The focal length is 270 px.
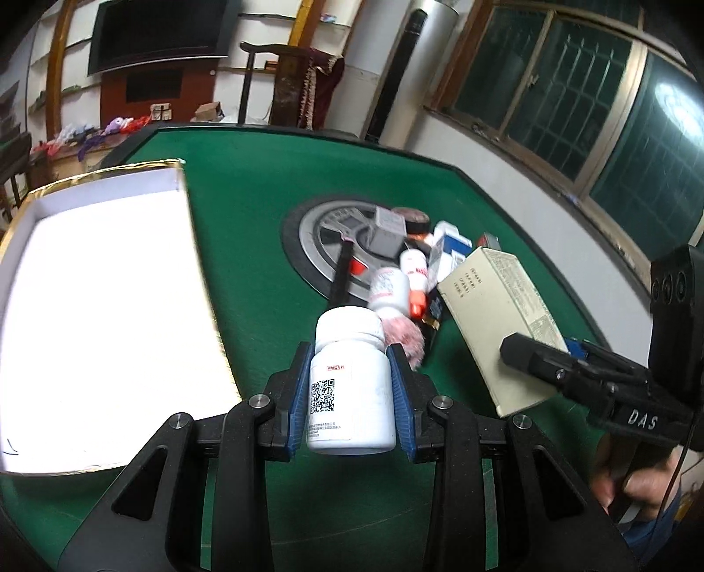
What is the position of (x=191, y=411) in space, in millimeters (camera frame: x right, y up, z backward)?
(-96, -75, -133)

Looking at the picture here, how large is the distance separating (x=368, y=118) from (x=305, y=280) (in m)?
1.967

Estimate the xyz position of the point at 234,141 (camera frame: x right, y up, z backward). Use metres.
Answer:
(-0.223, 0.286, -0.442)

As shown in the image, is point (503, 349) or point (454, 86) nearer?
point (503, 349)

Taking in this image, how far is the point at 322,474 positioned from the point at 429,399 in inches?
4.04

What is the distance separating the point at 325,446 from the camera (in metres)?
0.083

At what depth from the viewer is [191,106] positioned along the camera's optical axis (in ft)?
4.818

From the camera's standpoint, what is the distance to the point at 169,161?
245 millimetres

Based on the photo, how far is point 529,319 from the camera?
0.477 ft

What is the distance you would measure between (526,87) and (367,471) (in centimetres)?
190.4

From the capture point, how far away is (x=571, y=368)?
0.352 ft

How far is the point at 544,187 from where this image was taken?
1009mm

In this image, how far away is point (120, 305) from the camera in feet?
0.516

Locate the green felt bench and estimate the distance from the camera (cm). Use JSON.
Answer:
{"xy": [247, 246], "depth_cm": 25.3}

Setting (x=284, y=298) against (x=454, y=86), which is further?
(x=454, y=86)

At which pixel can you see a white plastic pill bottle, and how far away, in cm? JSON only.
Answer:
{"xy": [349, 387], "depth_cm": 9.5}

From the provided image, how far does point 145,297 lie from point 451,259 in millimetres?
283

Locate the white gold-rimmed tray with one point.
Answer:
(97, 308)

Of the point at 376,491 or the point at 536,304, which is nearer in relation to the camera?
the point at 376,491

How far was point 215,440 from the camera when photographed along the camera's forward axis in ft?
0.207
